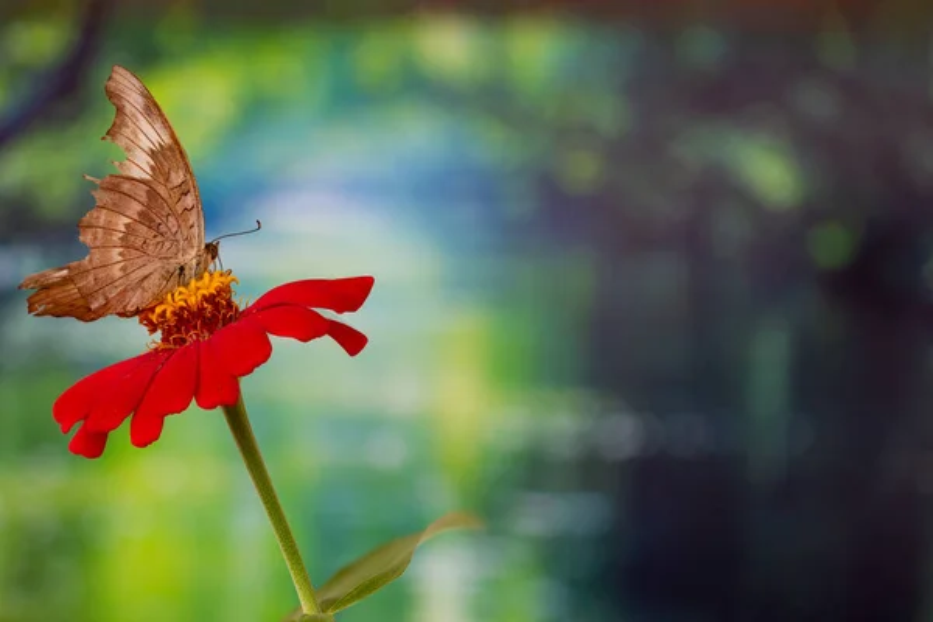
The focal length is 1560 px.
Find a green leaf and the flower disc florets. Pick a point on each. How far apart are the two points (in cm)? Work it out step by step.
Green leaf: pixel (383, 565), depth ≈ 27.1 cm
Flower disc florets: pixel (193, 311), depth ≈ 29.0 cm
Difference across the image ≈ 5.7 cm
Depth difference = 29.0 − 27.1 = 1.9 cm
Straight-line distance = √(difference across the image² + depth difference²) = √(5.7² + 1.9²) = 6.0 cm
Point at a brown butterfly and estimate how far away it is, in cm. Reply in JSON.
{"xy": [132, 221], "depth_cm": 29.3}
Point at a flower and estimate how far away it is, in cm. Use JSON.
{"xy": [202, 355], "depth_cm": 26.3}
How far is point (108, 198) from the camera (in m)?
0.289
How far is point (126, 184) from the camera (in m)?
0.290
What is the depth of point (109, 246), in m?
0.291
